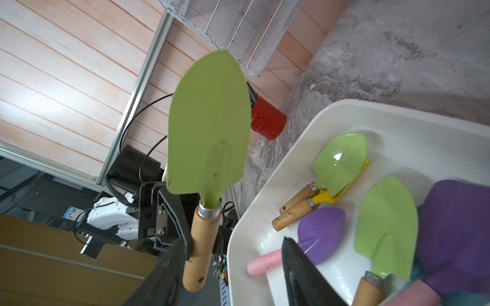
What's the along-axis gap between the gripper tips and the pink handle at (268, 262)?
The pink handle at (268, 262) lies ahead of the gripper tips, along the gripper axis, by 5.1 inches.
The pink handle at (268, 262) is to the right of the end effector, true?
Yes
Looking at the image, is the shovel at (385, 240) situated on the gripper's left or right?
In this image, the shovel at (385, 240) sits on the gripper's right.
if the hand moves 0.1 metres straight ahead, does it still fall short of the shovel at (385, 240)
No
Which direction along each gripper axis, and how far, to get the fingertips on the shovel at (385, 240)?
In the gripper frame, the offset from the fingertips to the shovel at (385, 240) is 6.6 inches right, 3.2 inches down and 2.7 inches forward.
